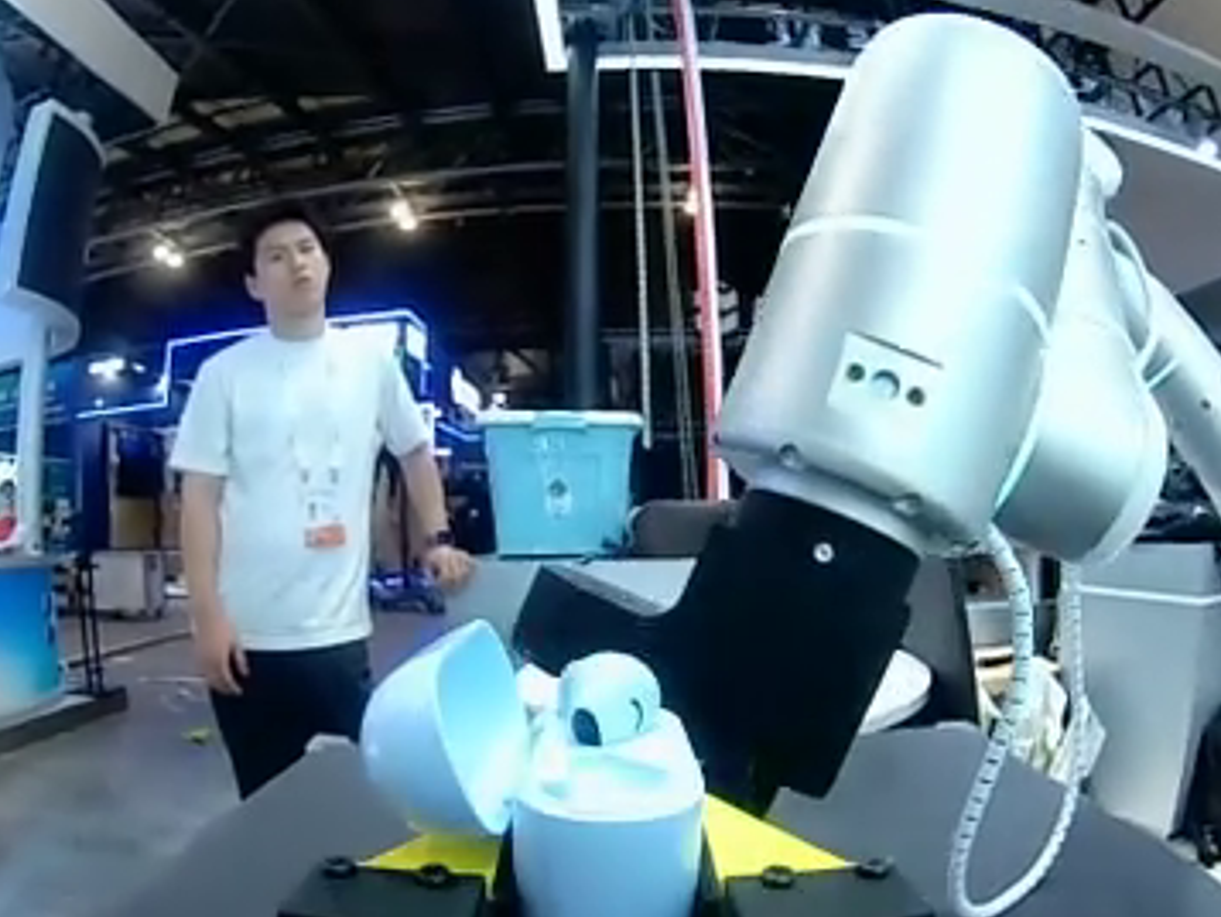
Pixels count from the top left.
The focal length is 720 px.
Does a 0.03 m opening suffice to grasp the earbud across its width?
yes
